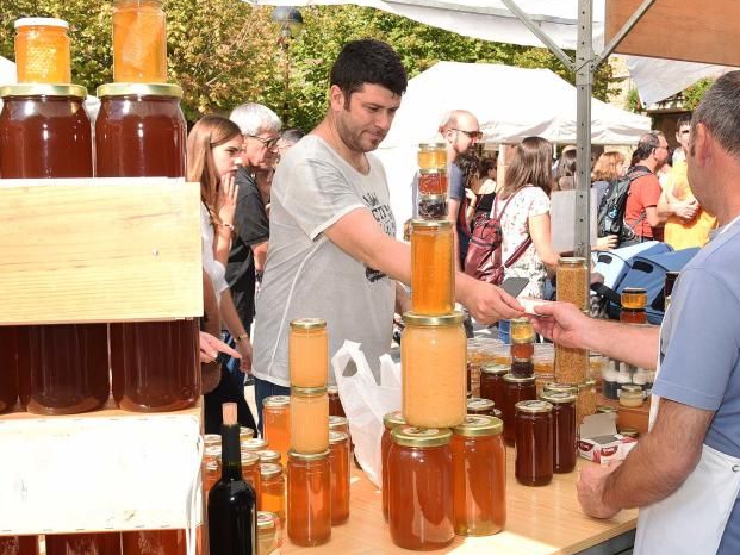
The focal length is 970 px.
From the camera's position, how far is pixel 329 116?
3061mm

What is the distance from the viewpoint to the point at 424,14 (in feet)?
19.9

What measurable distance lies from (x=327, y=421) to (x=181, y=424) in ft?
1.97

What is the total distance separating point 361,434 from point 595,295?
2.65 m

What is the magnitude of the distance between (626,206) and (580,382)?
585cm

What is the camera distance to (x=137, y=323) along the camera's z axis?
4.95 feet

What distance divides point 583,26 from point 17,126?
8.13ft

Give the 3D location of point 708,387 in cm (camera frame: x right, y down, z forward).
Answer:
(63, 21, 184)

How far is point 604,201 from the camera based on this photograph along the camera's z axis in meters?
8.70

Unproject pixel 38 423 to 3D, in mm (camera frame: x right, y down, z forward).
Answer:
(-508, 224, 1463)

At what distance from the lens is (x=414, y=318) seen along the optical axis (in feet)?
6.60

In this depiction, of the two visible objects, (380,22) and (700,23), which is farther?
(380,22)

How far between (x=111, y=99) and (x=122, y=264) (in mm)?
257

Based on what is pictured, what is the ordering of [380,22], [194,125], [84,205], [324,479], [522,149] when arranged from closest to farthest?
1. [84,205]
2. [324,479]
3. [194,125]
4. [522,149]
5. [380,22]

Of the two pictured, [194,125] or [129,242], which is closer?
[129,242]

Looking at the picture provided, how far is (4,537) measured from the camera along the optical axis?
5.95 ft

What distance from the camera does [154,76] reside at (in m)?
1.51

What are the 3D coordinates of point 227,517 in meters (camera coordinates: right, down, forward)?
(-0.25, 0.41, 1.65)

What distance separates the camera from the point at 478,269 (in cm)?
641

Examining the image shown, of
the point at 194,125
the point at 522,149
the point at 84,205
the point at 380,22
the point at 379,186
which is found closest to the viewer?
the point at 84,205

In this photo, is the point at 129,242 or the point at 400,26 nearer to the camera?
the point at 129,242

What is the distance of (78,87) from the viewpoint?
57.6 inches

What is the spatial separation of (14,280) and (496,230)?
5217mm
